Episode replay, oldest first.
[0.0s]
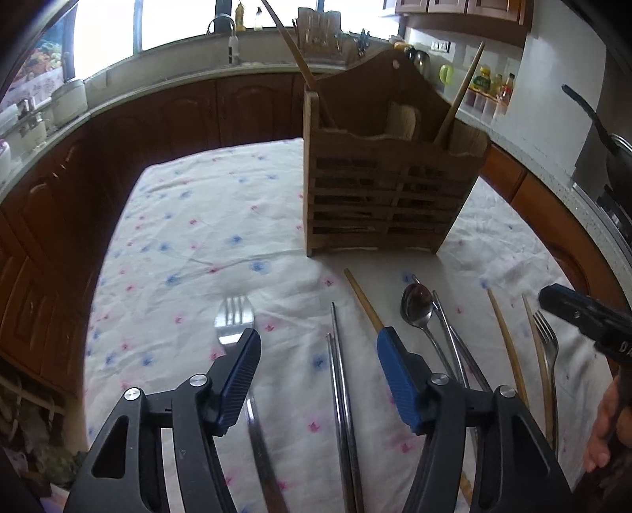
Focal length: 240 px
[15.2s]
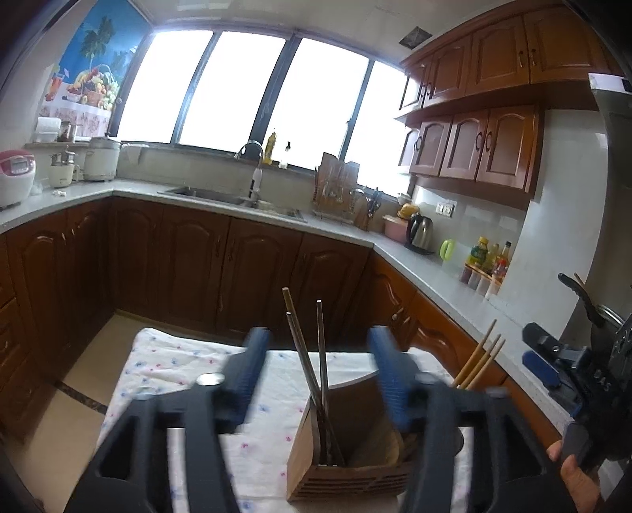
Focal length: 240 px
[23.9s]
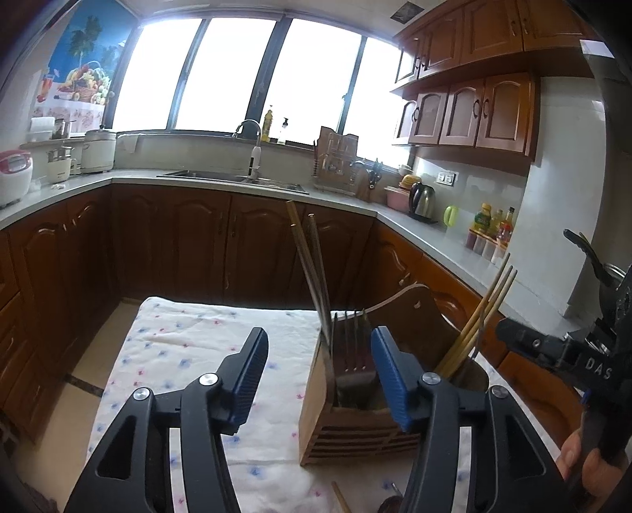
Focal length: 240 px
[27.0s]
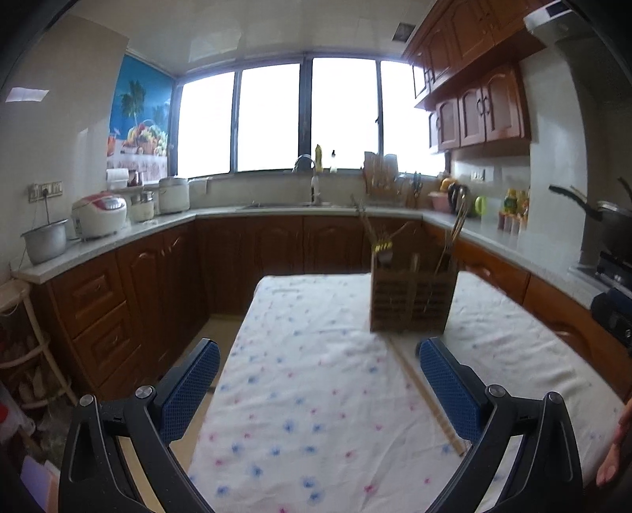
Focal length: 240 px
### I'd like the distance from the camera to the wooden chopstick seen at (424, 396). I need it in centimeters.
Approximately 26.2 centimeters

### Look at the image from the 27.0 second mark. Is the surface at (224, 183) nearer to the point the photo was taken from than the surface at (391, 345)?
Nope

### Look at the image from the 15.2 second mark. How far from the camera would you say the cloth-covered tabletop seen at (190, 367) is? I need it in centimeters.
Approximately 32.7 centimeters

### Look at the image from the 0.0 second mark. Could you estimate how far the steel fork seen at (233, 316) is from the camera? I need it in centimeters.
Approximately 20.4 centimeters

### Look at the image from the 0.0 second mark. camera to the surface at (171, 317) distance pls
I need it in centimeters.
Approximately 20.1 centimeters

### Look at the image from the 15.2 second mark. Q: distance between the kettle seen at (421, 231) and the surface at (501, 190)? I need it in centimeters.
Approximately 66.5 centimeters

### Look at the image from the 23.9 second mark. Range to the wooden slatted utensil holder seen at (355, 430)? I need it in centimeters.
Approximately 15.4 centimeters

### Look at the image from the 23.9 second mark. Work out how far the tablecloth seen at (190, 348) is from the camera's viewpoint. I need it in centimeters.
Approximately 30.0 centimeters

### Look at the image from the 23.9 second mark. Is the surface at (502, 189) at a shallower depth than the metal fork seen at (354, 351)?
Nope

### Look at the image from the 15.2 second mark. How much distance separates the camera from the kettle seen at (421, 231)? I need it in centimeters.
Approximately 148.7 centimeters

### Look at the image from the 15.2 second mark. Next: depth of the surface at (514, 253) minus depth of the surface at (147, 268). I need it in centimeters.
Approximately -33.4 centimeters

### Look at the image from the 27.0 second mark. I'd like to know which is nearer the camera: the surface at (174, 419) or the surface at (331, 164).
The surface at (174, 419)

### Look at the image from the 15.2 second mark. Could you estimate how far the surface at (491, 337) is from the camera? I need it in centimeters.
Approximately 46.2 centimeters

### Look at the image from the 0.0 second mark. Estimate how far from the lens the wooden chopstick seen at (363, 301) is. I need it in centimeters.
Approximately 21.9 centimeters

